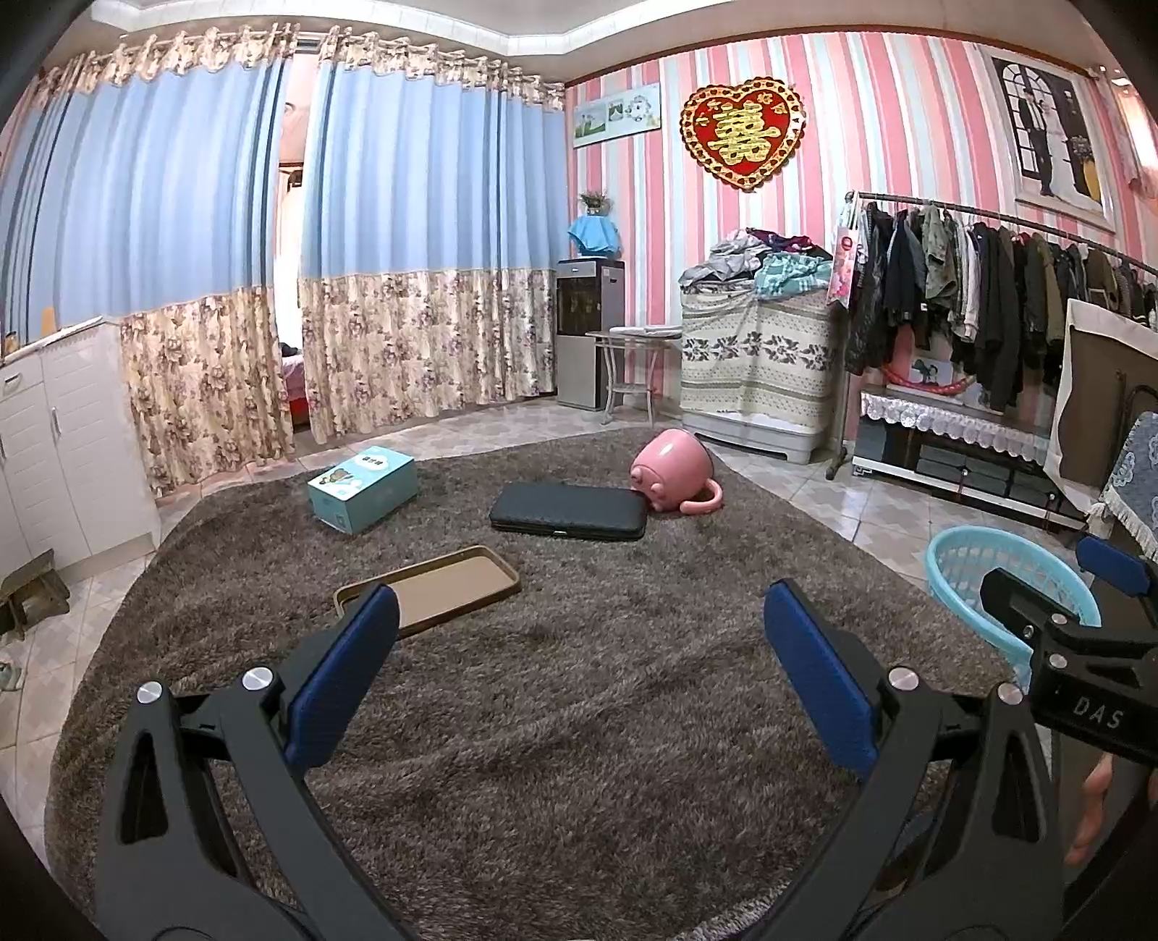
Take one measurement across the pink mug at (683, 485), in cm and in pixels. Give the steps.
Actual size ~ 9.7 cm
Edge pixels: (648, 443), (706, 513)
Apparent size = sqrt((706 - 648)**2 + (513 - 443)**2) = 91 px
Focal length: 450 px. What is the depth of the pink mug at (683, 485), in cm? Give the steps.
Distance = focal length * actual size / apparent size = 450 * 9.7 / 91 = 48.0 cm
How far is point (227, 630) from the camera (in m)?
0.256
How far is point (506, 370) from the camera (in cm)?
302.5
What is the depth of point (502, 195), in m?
2.585
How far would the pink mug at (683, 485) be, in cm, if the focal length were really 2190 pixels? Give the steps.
Distance = focal length * actual size / apparent size = 2190 * 9.7 / 91 = 233.4 cm
